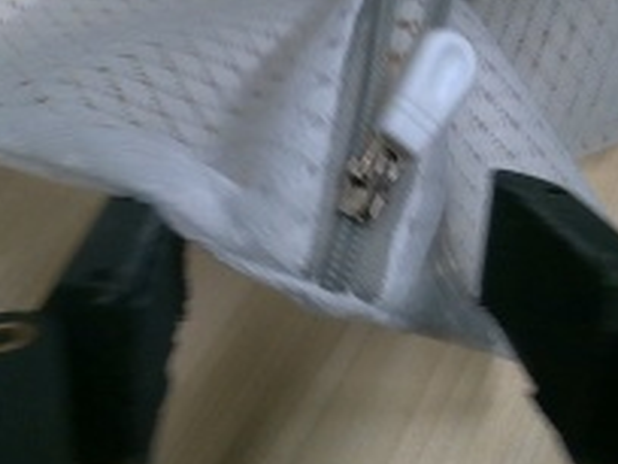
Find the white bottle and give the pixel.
This image doesn't seem to have a white bottle in it.
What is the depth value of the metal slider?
12.2cm
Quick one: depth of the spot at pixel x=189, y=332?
14.7cm
